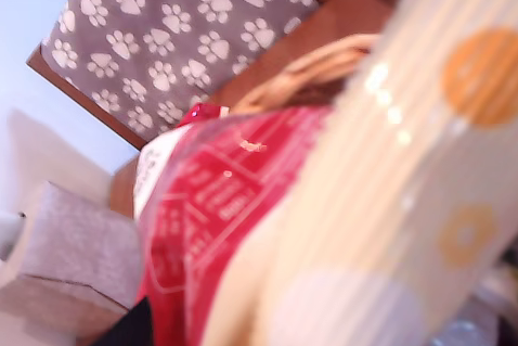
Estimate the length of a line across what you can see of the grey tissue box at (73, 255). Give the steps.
True span ≈ 14.1 cm
Endpoints: (42, 325), (97, 205)
Span in the image = √((97 − 42)² + (325 − 205)²) = 132 px
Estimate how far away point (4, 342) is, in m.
0.51
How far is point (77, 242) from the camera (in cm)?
45.2
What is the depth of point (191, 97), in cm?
55.5
